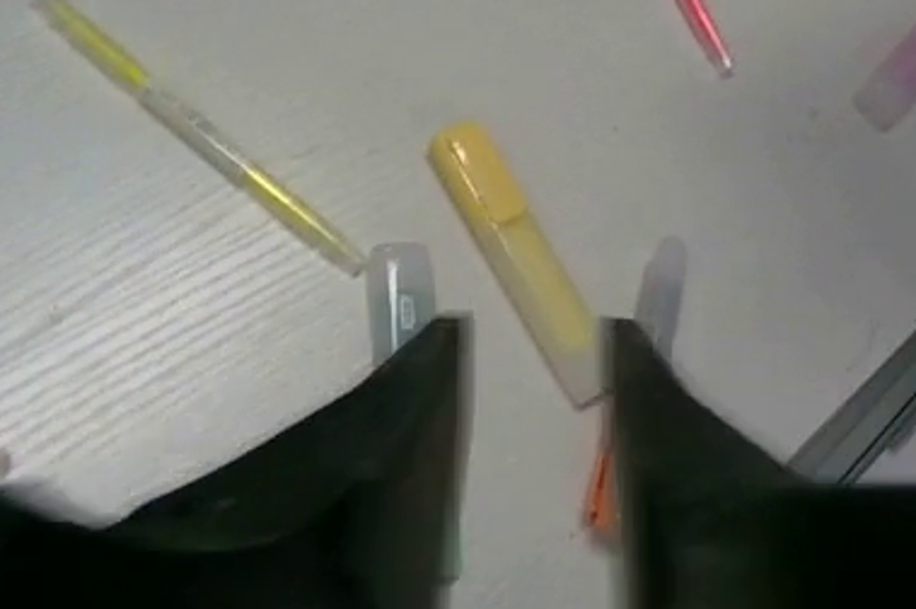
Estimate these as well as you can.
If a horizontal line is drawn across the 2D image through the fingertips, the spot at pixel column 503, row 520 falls below it.
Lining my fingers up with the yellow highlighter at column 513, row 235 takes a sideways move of 1.6 cm to the left.
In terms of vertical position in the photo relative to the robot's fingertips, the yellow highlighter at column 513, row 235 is further up.
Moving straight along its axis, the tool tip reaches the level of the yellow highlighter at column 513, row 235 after 14.6 cm.
